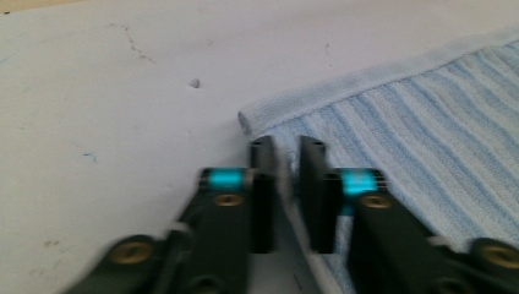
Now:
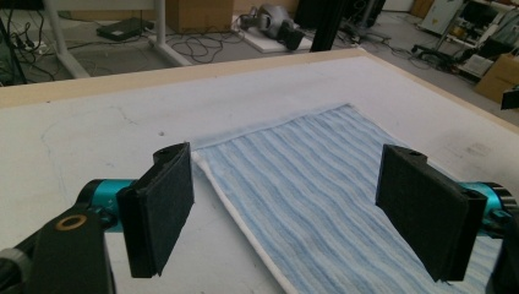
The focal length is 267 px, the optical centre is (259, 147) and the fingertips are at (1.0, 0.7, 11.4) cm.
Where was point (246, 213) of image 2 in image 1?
out of view
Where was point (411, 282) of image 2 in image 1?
out of view
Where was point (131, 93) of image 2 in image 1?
[149, 0]
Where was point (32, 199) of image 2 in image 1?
out of view
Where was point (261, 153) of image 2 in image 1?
[396, 140]
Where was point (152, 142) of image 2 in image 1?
[176, 104]
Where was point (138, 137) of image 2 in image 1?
[152, 92]
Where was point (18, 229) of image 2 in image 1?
out of view
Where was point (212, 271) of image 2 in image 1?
out of view
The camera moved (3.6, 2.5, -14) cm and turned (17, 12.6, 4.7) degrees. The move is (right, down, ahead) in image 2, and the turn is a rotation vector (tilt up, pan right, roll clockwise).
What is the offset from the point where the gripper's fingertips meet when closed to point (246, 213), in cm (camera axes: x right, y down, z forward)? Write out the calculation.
Match in image 1: out of view, so can't triangulate
Depth ≈ 21.6 cm
Right of the camera = (x - centre x) · depth / focal length = (246 - 259) · 21.6 / 267 = -1.1 cm
Down from the camera = (y - centre y) · depth / focal length = (213 - 147) · 21.6 / 267 = 5.3 cm
From the fingertips = (right, down, depth) - fingertips = (-1.1, 5.3, 21.6) - (1.0, 0.7, 11.4) = (-2.1, 4.6, 10.2) cm
Between the fingers? no
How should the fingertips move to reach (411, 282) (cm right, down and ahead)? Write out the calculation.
Match in image 1: out of view, so can't triangulate
Depth ≈ 19.7 cm
Right of the camera ≈ 11.4 cm
Down from the camera ≈ 10.1 cm
From the fingertips = (right, down, depth) - fingertips = (11.4, 10.1, 19.7) - (1.0, 0.7, 11.4) = (10.4, 9.4, 8.3) cm
Between the fingers? no
